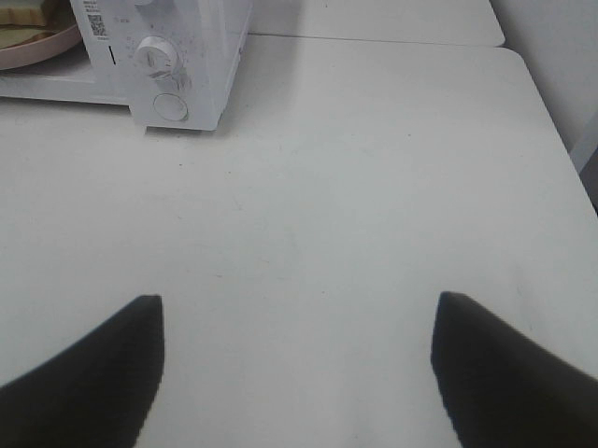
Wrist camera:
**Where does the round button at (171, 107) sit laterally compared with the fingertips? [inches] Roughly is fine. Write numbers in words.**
Five inches to the left

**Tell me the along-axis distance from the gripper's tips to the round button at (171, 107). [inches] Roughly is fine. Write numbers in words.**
Sixteen inches

